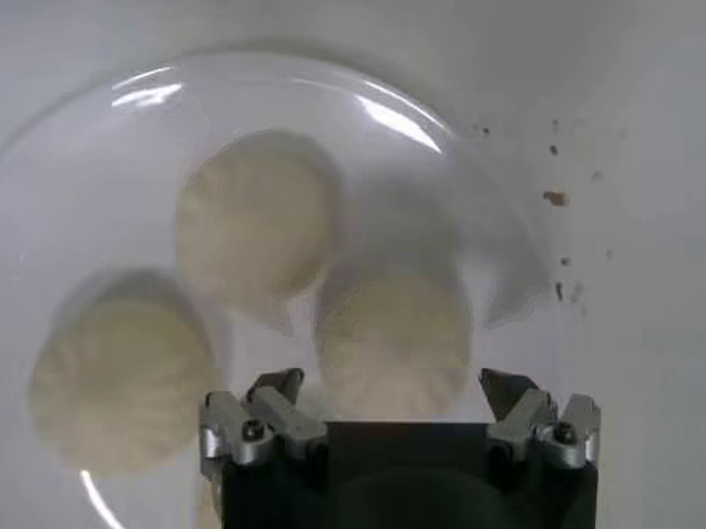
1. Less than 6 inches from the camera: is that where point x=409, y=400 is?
Nope
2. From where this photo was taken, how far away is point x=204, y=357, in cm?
24.1 centimeters
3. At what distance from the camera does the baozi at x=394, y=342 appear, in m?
0.251 meters
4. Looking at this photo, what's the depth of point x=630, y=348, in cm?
27.1 centimeters
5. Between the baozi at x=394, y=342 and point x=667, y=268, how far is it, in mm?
175 millimeters
